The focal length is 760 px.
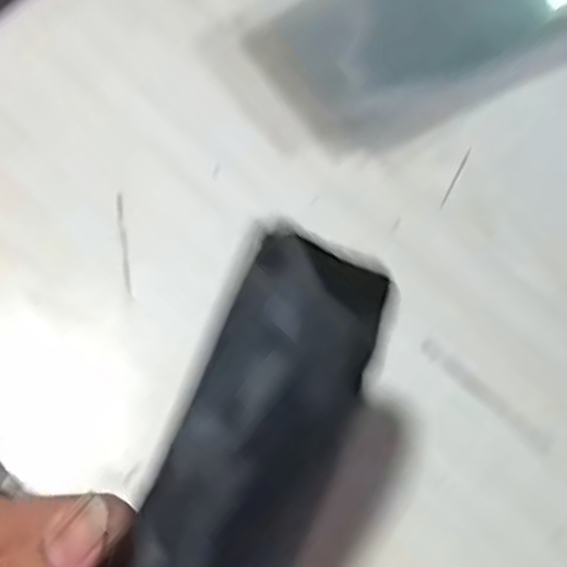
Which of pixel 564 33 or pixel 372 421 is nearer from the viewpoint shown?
pixel 372 421

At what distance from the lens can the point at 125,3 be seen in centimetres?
43.1

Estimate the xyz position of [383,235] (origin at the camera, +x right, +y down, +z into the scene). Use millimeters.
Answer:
(51, -25, 400)

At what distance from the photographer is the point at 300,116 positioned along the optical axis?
1.389 ft

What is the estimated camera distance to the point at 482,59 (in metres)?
0.44

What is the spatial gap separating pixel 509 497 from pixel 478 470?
1.9 cm

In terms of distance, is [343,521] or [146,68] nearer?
[343,521]

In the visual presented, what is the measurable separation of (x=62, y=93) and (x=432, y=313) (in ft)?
0.74

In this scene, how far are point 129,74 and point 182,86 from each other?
0.03 meters

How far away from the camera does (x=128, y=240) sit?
38.6 cm

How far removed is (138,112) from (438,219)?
17.0 centimetres

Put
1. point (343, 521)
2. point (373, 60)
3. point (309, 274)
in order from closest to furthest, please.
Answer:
point (309, 274) → point (343, 521) → point (373, 60)

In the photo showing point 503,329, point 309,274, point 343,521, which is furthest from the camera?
point 503,329

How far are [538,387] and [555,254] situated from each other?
7.4 cm

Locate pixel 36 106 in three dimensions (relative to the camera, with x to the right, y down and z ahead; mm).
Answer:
(-132, -95, 402)

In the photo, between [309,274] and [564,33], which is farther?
[564,33]

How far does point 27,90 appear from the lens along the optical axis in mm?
404

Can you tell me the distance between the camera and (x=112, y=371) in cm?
36.8

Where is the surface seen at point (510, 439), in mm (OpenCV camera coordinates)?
(108, 75, 372)

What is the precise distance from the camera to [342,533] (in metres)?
0.35

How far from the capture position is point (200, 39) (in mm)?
433

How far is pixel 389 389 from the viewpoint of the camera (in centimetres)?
36.8

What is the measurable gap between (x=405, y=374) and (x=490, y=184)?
0.12 metres
